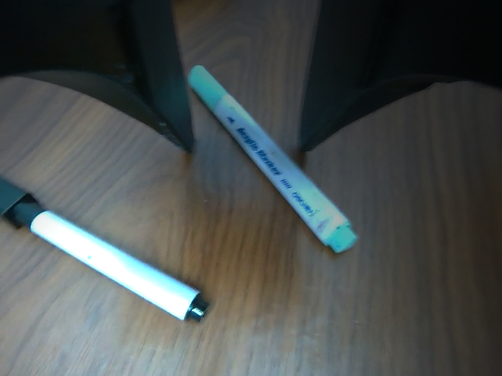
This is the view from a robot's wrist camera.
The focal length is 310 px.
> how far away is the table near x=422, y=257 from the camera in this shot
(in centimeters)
12.2 cm
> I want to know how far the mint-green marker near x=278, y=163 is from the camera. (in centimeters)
13.6 cm
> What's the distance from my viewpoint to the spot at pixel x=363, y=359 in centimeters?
9.9 cm
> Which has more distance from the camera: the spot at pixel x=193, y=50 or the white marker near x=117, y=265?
the spot at pixel x=193, y=50
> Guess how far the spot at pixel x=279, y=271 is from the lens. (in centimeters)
11.6 cm
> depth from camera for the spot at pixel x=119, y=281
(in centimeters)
10.5 cm
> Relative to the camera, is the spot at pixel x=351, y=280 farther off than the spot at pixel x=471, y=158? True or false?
false
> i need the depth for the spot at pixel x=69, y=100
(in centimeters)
16.5 cm
